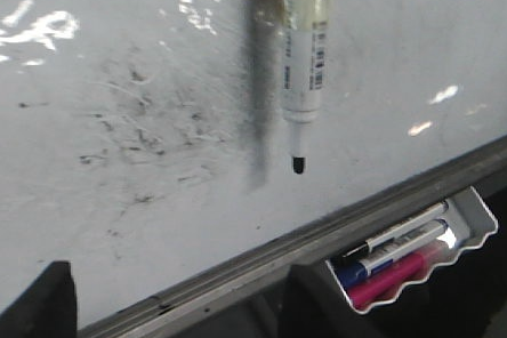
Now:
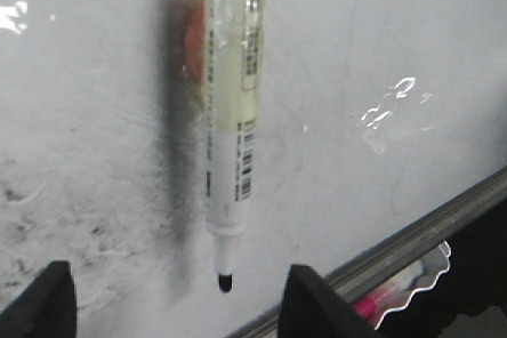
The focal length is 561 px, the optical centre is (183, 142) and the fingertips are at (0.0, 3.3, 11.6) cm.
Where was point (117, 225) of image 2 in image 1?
[210, 114]
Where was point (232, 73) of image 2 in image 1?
out of view
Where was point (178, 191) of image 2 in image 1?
[258, 93]
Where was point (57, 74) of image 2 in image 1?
out of view
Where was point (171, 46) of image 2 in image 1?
out of view
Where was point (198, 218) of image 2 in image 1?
[274, 119]
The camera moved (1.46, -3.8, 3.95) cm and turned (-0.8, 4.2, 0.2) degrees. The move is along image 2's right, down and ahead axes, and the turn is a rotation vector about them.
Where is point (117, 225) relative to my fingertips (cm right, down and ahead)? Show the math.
Match in image 1: (210, 114)
Lens distortion: small
With the camera's turn undone = (210, 114) rotated by (0.8, -4.2, -0.2) degrees = (169, 106)
Disparity in y = 106 − 225 = -119 px
Pixels from centre = 106 − 142 = -36 px
Depth = (focal length × move down − pixels from centre × move ahead) ÷ disparity = (561 × (-3.8) − (-36) × 3.95) ÷ (-119) = (-2131.8 − (-142.2)) ÷ (-119) = -1989.6 ÷ (-119) = 16.7 cm
Right of the camera = (x − centre x) × depth ÷ focal length = (117 − 183) × 16.7 ÷ 561 = -2.0 cm
Down from the camera = (y − centre y) × depth ÷ focal length = (225 − 142) × 16.7 ÷ 561 = 2.5 cm
Offset = (right, down, depth) − fingertips = (-2.0, 2.5, 16.7) − (0.0, 3.3, 11.6) = (-2.0, -0.8, 5.1) cm
Between the fingers? no
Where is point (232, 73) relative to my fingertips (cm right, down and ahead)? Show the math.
Match in image 1: out of view, so can't triangulate
Depth ≈ 15.4 cm
Right of the camera = (x − centre x) × depth ÷ focal length = (232 − 183) × 15.4 ÷ 561 = 1.3 cm
Down from the camera = (y − centre y) × depth ÷ focal length = (73 − 142) × 15.4 ÷ 561 = -1.9 cm
Offset = (right, down, depth) − fingertips = (1.3, -1.9, 15.4) − (0.0, 3.3, 11.6) = (1.3, -5.2, 3.8) cm
Between the fingers? no
